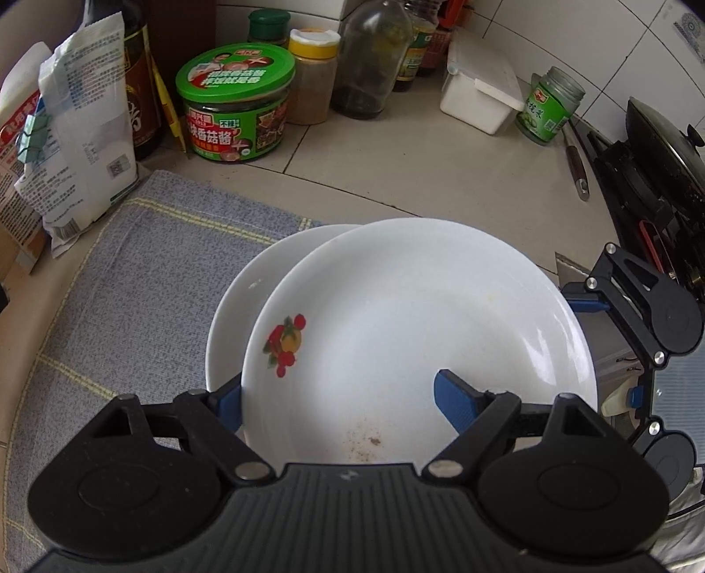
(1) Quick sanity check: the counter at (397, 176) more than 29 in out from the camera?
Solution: No
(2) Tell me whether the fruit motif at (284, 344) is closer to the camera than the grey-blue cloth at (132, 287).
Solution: Yes
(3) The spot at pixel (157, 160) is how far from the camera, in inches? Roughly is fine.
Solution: 10 in
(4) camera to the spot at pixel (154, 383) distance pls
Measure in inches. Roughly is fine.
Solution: 7 in
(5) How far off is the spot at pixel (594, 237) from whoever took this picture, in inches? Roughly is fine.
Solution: 14 in
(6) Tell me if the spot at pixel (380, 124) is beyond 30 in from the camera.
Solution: No
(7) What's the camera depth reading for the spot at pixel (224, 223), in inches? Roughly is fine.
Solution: 9 in
